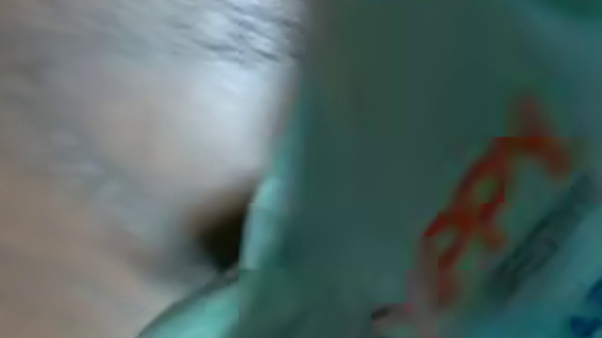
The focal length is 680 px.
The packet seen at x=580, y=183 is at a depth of 3.1 inches.
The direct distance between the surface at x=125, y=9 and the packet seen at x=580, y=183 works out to 2.4 inches.
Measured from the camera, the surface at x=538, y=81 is 3.1 inches away.
